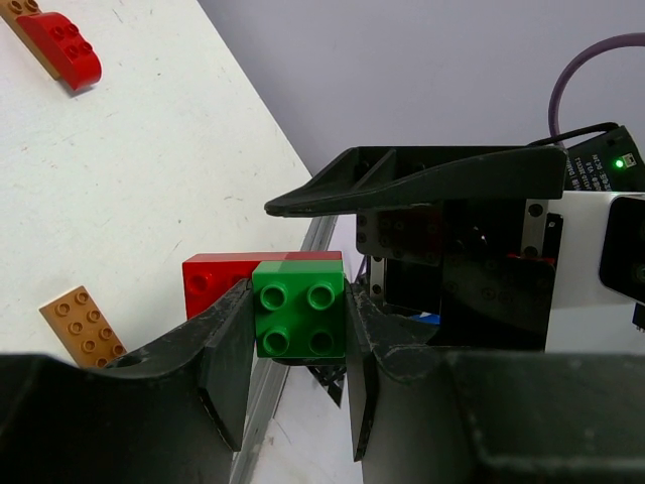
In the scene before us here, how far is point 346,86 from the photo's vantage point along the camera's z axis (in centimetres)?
66.7

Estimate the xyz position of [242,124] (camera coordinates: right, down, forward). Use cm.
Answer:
(-10.6, -17.8, 57.9)

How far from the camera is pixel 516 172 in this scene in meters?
0.160

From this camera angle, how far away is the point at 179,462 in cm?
7.0

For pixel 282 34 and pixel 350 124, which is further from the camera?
pixel 350 124

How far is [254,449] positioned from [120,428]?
1.303ft

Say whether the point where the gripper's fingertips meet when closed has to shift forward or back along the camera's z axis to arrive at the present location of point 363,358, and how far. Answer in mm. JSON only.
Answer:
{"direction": "back", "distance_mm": 69}

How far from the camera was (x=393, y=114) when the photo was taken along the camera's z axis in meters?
0.680

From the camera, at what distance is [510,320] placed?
0.189 meters

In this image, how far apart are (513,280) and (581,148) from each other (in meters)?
0.102

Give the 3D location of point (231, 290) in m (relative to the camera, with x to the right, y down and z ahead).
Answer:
(-0.028, 0.015, 0.132)

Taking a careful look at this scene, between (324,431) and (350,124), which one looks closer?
(324,431)

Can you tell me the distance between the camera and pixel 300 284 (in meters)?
0.135

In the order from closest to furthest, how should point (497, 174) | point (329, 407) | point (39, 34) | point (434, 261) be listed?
point (497, 174), point (434, 261), point (39, 34), point (329, 407)

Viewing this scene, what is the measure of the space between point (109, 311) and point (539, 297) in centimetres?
30.7

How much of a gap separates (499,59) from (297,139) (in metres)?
0.356

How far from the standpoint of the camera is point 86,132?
0.353 metres

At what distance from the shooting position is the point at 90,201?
33.6 cm

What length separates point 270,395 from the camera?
1.468 ft

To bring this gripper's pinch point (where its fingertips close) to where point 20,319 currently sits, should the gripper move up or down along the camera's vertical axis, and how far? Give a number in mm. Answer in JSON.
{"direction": "down", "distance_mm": 33}

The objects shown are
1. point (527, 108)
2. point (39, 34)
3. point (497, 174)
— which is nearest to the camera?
point (497, 174)

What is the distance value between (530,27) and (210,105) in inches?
18.55

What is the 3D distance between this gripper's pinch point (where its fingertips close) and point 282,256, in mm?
19

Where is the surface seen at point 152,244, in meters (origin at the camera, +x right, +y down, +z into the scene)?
(-0.155, -0.001, 0.378)

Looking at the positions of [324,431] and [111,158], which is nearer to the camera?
[111,158]

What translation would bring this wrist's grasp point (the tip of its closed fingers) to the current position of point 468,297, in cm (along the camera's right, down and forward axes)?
(8.2, 1.0, 4.9)

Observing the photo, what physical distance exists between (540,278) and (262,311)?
128mm
